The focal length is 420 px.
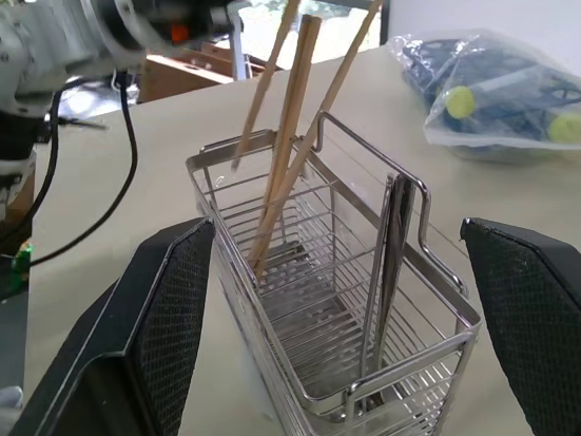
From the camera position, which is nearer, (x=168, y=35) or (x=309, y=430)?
(x=309, y=430)

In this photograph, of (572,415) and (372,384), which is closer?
(572,415)

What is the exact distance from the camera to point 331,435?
16.7 centimetres

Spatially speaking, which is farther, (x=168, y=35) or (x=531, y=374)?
(x=168, y=35)

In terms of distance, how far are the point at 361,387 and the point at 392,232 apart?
0.07 metres

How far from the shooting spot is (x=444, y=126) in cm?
47.3

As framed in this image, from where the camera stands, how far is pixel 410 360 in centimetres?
16.1

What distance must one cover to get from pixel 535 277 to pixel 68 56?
0.28 metres

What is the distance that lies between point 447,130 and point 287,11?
12.36 inches

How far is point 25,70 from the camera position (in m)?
0.25

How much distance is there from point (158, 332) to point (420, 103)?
2.262 feet

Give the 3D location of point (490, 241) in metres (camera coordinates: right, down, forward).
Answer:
(0.043, 0.005, 0.090)

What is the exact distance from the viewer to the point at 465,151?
0.54 metres

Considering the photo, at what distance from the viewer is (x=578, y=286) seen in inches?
2.61

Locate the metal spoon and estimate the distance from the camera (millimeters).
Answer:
[385, 263], 205 millimeters

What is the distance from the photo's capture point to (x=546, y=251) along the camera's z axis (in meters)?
0.07

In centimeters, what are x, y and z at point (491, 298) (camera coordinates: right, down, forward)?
(4.2, 1.7, 8.9)

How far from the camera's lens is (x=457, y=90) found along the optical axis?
0.48 meters
